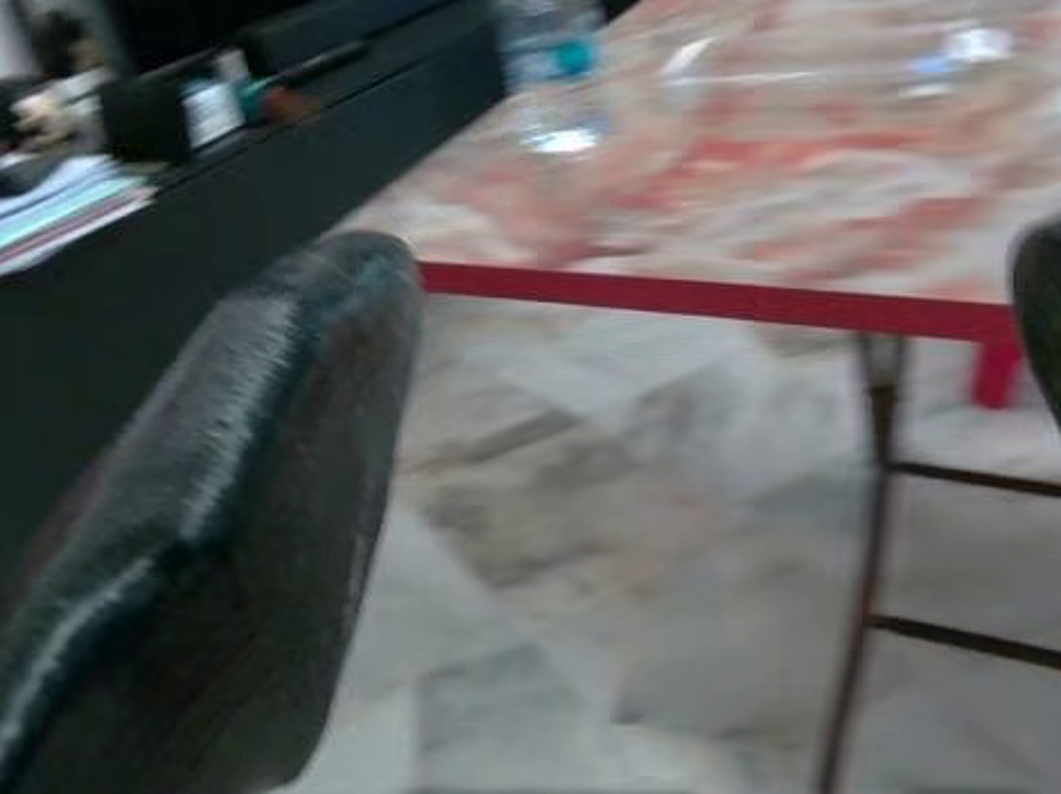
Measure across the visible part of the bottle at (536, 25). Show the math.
True size ≈ 5.5 cm
Edge pixels: (499, 28), (598, 21)
Size in pixels = √((598 − 499)² + (28 − 21)²) = 99 px
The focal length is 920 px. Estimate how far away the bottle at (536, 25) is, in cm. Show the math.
Distance from the camera = focal length × true size ÷ size in pixels = 920 × 5.5 ÷ 99 = 51.1 cm
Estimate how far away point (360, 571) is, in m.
0.08
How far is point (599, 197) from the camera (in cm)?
45.6
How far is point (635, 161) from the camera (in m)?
0.49
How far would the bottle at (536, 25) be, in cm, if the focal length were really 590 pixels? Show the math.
Distance from the camera = focal length × true size ÷ size in pixels = 590 × 5.5 ÷ 99 = 32.8 cm
